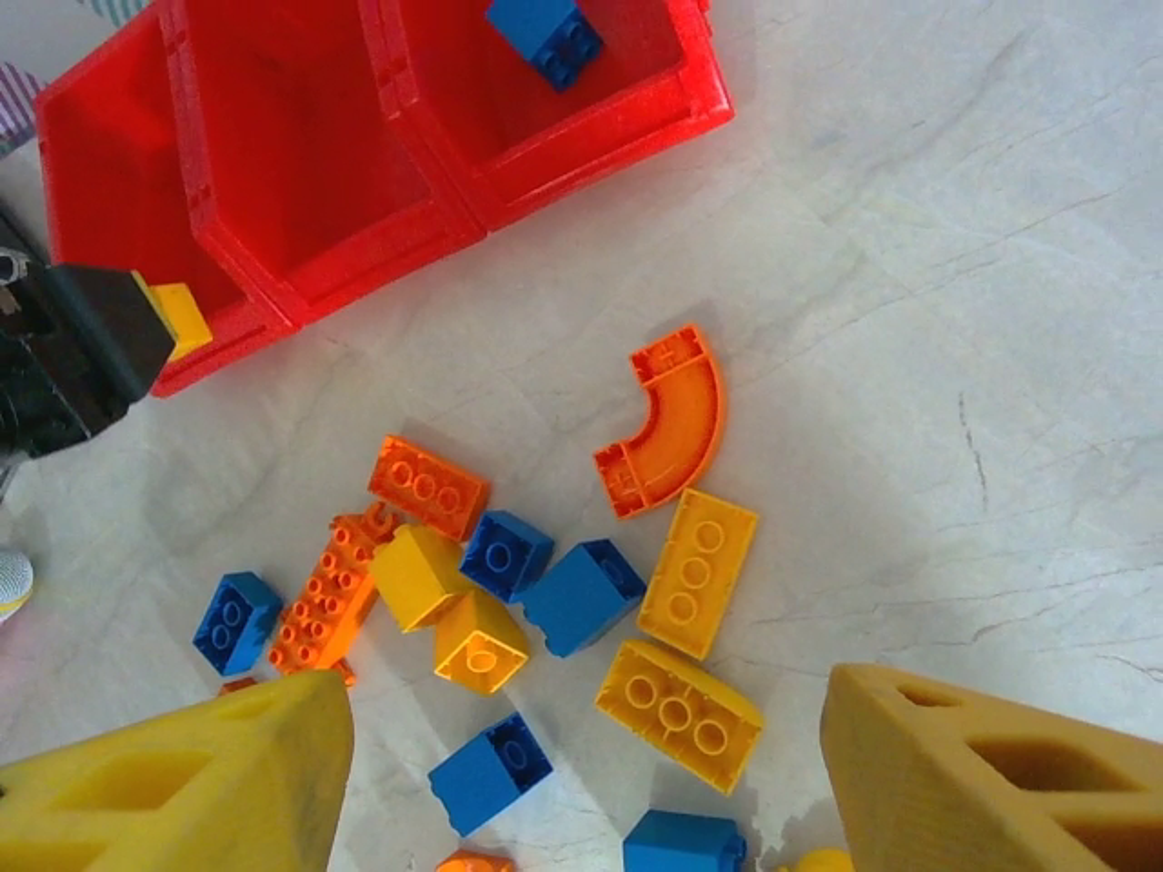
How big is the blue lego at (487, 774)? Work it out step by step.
Actual size ≈ 4.8 cm
Opposite edges: (446, 805), (535, 739)
Apparent size = √((535 − 446)² + (805 − 739)²) = 111 px
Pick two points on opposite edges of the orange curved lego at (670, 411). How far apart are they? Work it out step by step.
Actual size ≈ 8.2 cm
Opposite edges: (632, 514), (700, 330)
Apparent size = √((700 − 632)² + (514 − 330)²) = 196 px
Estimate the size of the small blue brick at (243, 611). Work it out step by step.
Actual size ≈ 5.7 cm
Opposite edges: (215, 669), (260, 579)
Apparent size = √((260 − 215)² + (669 − 579)²) = 101 px
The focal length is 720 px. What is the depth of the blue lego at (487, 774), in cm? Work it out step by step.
Distance from the camera = focal length × actual size / apparent size = 720 × 4.8 / 111 = 31.1 cm
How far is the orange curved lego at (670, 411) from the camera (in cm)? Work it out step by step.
Distance from the camera = focal length × actual size / apparent size = 720 × 8.2 / 196 = 30.1 cm
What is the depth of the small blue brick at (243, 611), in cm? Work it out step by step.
Distance from the camera = focal length × actual size / apparent size = 720 × 5.7 / 101 = 40.6 cm
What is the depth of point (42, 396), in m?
0.261
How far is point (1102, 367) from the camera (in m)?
0.250
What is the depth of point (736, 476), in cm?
30.2
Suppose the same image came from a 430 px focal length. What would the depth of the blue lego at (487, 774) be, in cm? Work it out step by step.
Distance from the camera = focal length × actual size / apparent size = 430 × 4.8 / 111 = 18.6 cm
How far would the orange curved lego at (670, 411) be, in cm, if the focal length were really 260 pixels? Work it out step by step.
Distance from the camera = focal length × actual size / apparent size = 260 × 8.2 / 196 = 10.9 cm
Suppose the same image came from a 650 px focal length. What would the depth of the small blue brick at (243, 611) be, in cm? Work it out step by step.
Distance from the camera = focal length × actual size / apparent size = 650 × 5.7 / 101 = 36.7 cm
